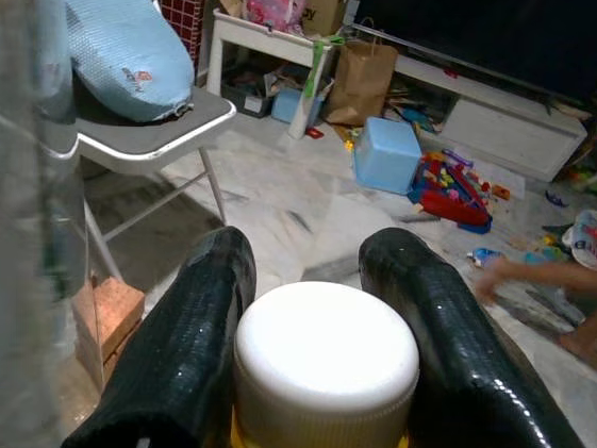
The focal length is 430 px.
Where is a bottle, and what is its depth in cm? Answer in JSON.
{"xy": [325, 378], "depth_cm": 5.9}
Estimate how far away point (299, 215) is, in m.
1.490
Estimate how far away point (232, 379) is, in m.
0.064
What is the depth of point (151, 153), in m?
0.856
